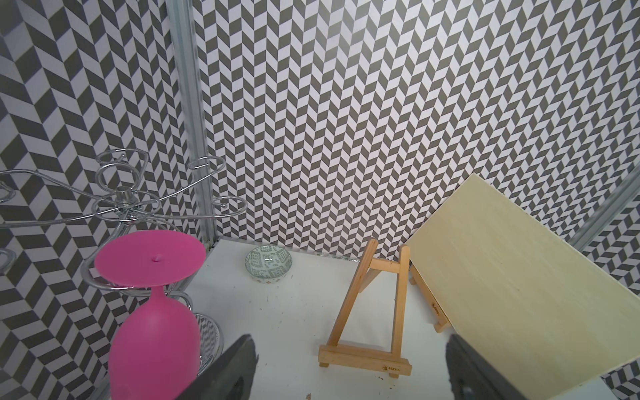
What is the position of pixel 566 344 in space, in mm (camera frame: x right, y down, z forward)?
(411, 225, 383)

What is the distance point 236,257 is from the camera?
648 millimetres

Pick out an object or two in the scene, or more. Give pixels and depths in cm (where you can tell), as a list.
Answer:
- chrome wire rack (120, 197)
- small wooden easel (364, 360): 44.8 cm
- upturned pink goblet (155, 312): 23.8 cm
- pale board (502, 284): 48.2 cm
- patterned bowl (269, 264): 64.7 cm

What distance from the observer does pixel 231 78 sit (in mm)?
522

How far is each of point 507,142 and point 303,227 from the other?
61.0cm

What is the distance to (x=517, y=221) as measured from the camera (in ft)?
1.635

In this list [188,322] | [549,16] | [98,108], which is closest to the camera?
[188,322]

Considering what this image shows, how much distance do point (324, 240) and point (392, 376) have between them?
0.393 meters

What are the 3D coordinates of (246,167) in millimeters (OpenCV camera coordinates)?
(-230, -100, 637)

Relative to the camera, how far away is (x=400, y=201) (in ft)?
2.232

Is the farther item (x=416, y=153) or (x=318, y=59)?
(x=416, y=153)

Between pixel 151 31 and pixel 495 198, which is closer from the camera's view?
pixel 151 31

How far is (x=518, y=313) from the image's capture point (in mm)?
445

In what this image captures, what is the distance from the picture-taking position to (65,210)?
30.8 cm

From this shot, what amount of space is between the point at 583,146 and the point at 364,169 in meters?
0.564

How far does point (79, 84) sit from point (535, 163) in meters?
0.945

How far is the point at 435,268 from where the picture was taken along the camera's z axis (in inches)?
24.64

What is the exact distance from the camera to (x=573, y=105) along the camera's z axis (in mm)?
531
